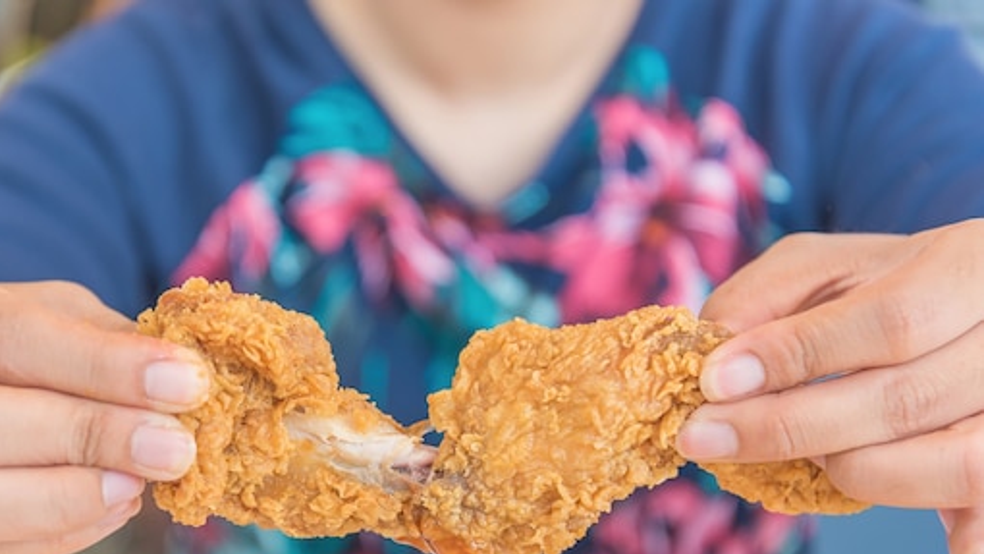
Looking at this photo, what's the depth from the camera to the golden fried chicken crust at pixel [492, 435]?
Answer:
Approximately 384 millimetres.
